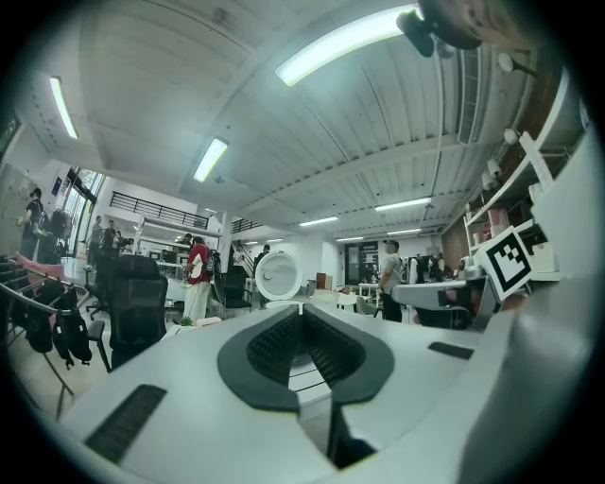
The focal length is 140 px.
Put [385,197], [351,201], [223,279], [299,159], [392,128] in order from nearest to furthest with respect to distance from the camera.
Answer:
[392,128] → [299,159] → [223,279] → [385,197] → [351,201]

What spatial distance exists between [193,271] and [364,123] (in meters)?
3.110

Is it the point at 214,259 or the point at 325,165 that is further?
the point at 325,165

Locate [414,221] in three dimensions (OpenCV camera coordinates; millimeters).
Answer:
(4022, -534, 4210)

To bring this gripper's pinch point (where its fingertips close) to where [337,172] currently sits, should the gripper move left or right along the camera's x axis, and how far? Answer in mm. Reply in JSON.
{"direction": "right", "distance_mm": 643}

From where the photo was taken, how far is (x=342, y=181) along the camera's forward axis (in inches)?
107.00

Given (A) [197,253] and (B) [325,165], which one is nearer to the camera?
(A) [197,253]

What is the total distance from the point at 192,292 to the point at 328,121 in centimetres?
296.5

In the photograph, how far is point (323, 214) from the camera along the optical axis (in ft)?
14.554

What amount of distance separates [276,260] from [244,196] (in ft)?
10.460

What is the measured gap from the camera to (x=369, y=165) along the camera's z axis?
77.42 inches

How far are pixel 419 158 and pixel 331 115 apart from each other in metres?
1.639

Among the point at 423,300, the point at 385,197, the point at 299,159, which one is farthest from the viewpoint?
the point at 385,197

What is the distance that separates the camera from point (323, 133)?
1.655 m

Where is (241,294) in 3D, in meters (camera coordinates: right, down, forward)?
(-1.223, 1.204, 2.722)

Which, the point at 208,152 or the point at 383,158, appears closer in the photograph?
the point at 208,152

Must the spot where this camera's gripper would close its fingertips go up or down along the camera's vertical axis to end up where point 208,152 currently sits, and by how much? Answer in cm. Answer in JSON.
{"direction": "up", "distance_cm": 114.0}

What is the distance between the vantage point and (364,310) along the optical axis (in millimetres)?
1636

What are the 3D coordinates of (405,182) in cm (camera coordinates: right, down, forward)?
(217.8, -112.3, 246.3)

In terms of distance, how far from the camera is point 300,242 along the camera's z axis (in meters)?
5.624

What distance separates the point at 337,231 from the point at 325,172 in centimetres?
332.4

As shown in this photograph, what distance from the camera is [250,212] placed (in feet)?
13.308

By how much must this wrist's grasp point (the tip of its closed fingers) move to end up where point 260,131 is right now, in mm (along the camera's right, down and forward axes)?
(-544, -1471, 1516)

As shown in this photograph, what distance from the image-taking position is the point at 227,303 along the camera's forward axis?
2231 millimetres

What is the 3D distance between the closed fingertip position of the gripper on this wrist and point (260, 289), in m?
0.621

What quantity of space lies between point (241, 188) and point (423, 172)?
3809 millimetres

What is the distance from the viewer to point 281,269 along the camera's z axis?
753 millimetres
